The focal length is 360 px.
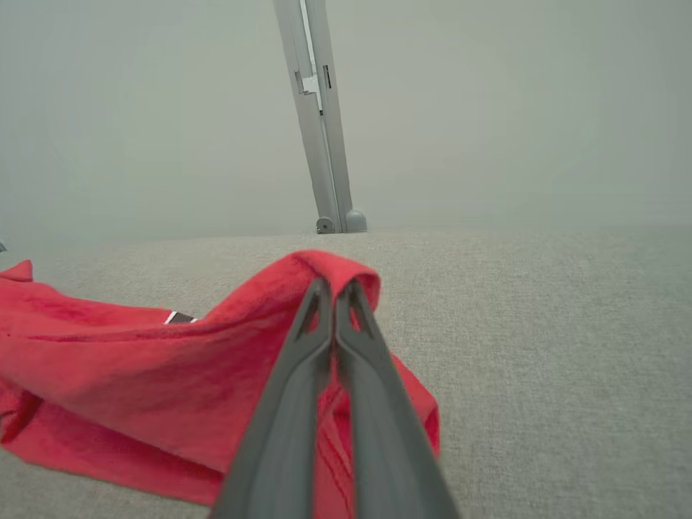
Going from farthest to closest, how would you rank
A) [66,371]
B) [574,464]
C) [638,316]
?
[638,316] > [574,464] > [66,371]

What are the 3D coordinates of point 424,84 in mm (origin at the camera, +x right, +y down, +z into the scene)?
(122, -274, 562)

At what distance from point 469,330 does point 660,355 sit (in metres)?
0.10

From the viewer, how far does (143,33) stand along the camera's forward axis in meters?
0.57

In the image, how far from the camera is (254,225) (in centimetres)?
75.4

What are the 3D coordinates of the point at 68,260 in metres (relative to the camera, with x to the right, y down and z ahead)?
(-0.351, 0.001, 0.421)

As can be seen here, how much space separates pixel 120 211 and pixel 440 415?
862 mm

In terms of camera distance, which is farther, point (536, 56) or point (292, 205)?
point (292, 205)

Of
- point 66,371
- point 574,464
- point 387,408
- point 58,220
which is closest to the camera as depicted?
point 387,408

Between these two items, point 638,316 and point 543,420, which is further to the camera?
point 638,316

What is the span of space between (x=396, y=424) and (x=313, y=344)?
2.4cm

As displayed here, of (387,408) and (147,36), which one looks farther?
(147,36)

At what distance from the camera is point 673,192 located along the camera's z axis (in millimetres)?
581

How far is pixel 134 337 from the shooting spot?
12.8cm

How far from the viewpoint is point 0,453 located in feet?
0.64

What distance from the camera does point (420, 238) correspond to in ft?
1.16

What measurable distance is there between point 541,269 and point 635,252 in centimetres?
8.1

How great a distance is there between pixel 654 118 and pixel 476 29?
291 millimetres

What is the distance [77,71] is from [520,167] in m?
0.83

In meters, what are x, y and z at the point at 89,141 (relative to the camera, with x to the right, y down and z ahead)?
(-0.544, -0.251, 0.707)

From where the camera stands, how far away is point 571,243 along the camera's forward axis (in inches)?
12.57

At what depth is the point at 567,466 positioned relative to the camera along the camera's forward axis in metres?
0.16

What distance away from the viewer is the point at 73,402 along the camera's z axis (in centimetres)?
13.6
